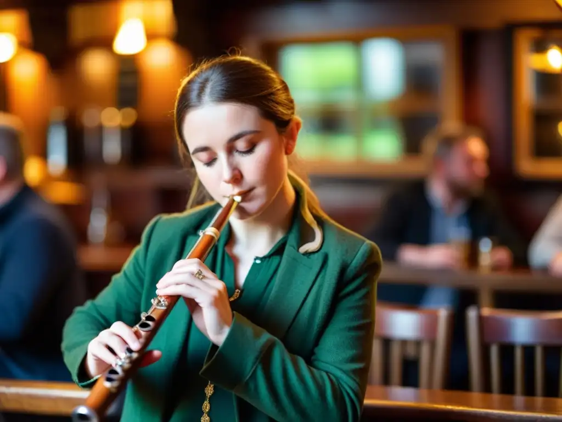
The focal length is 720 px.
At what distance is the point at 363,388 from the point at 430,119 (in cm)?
467

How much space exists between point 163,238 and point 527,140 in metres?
4.28

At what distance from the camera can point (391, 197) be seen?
4.17 metres

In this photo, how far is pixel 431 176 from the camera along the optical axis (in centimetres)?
411

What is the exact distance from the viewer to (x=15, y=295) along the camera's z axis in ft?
7.41

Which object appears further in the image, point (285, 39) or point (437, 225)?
point (285, 39)

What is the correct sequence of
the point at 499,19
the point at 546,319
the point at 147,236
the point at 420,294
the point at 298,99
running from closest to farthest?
the point at 147,236 → the point at 546,319 → the point at 420,294 → the point at 499,19 → the point at 298,99

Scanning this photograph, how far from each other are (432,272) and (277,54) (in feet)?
9.52

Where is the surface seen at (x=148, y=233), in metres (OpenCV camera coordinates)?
(-0.27, 0.05, 1.47)

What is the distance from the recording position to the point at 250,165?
1272mm

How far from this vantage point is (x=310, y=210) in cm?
147

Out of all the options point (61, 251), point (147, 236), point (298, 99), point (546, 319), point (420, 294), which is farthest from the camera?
point (298, 99)

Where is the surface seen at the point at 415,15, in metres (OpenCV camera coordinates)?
(0.98, -1.43, 5.28)

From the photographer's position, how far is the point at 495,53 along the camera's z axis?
526 cm

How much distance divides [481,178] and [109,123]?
3330 millimetres

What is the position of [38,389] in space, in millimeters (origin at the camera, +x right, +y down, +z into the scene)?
(-558, 409, 1657)

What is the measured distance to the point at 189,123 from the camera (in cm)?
131

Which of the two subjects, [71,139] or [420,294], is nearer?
[420,294]

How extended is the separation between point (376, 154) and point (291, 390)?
472cm

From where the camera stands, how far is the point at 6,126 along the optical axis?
273 centimetres

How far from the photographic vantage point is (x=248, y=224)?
141cm

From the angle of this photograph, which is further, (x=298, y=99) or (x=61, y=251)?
(x=298, y=99)

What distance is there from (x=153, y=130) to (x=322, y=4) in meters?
1.82
